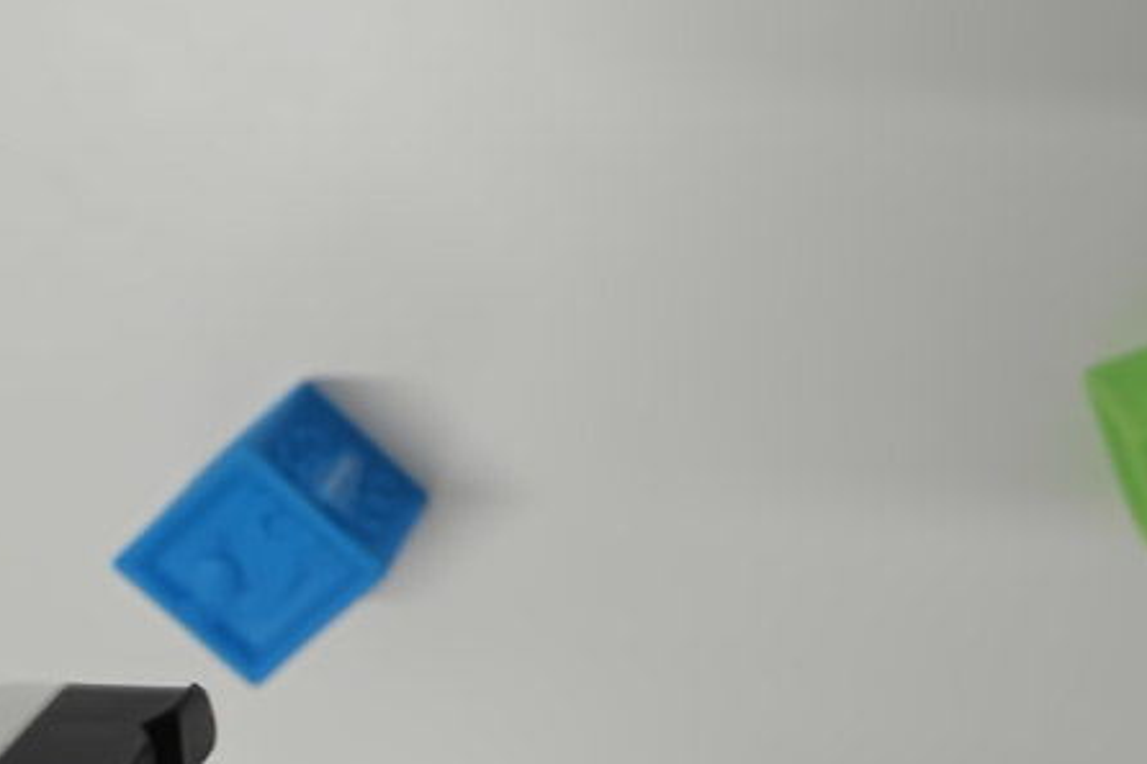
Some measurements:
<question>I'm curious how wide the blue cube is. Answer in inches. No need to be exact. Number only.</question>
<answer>3</answer>
